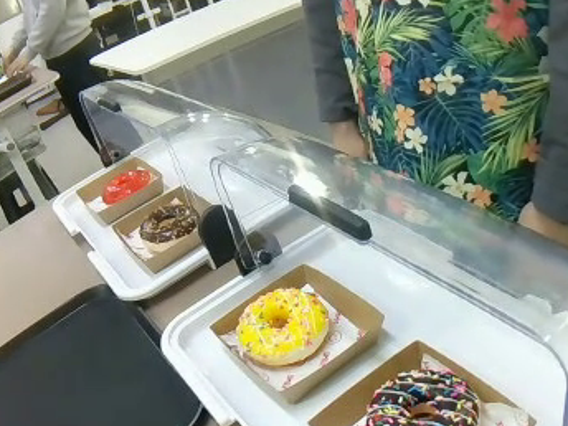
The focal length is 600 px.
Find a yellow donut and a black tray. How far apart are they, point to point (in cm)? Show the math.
Yellow donut: at (283, 329), depth ≈ 59.8 cm
Black tray: at (78, 405), depth ≈ 64.0 cm
Difference across the image ≈ 25.8 cm
Depth difference = 64.0 - 59.8 = 4.2 cm
Distance = sqrt(difference across the image^2 + depth difference^2) = sqrt(25.8^2 + 4.2^2) = 26.1 cm
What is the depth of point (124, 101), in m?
0.796
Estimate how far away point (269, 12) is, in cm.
175.4
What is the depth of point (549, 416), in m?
0.474
